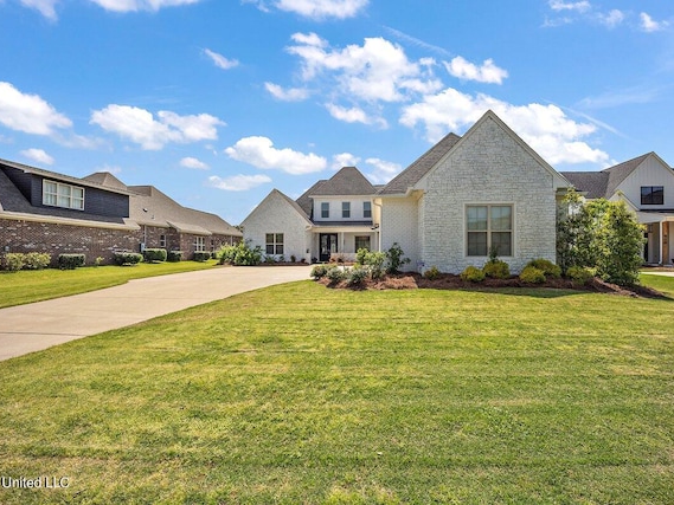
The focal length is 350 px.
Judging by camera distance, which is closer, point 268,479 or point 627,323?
point 268,479

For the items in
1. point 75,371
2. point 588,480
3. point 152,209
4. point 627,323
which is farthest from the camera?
point 152,209

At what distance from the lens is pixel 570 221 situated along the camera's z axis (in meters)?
13.0

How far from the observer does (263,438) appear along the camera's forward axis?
10.4ft

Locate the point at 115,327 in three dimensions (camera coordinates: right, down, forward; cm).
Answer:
(-461, 156, 744)

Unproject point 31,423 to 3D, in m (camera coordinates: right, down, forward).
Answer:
(-2.98, 1.68, 3.51)

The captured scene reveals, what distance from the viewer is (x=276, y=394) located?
13.3 ft

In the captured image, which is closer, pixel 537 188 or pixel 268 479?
pixel 268 479

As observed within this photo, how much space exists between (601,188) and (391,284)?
27.4 m

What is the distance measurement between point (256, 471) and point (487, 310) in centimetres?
692

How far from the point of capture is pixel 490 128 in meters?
12.9

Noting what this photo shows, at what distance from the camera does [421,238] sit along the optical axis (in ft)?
46.4

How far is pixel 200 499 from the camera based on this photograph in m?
2.46

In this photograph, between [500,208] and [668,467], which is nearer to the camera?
[668,467]

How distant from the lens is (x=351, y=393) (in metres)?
4.04

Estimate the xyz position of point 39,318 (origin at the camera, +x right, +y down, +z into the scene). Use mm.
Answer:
(-6860, 1535, 8294)

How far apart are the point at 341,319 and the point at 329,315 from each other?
54 cm

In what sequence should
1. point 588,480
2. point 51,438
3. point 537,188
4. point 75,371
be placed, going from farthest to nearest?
point 537,188
point 75,371
point 51,438
point 588,480

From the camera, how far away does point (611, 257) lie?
1195cm

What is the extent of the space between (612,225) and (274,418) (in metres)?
13.3

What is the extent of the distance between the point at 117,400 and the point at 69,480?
1.34 meters

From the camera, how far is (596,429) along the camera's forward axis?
3.23m

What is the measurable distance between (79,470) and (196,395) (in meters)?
1.30
